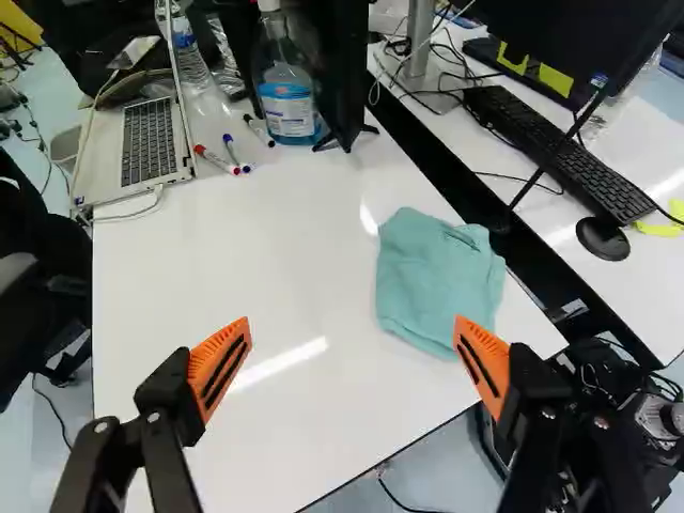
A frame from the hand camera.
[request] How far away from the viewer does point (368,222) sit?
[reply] 0.449 m
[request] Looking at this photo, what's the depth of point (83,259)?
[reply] 0.670 m
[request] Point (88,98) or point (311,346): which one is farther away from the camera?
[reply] point (88,98)
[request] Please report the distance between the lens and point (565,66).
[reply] 0.417 m
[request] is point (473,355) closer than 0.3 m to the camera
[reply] yes
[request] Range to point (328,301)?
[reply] 0.378 m
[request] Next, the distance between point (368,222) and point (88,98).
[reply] 0.769 m
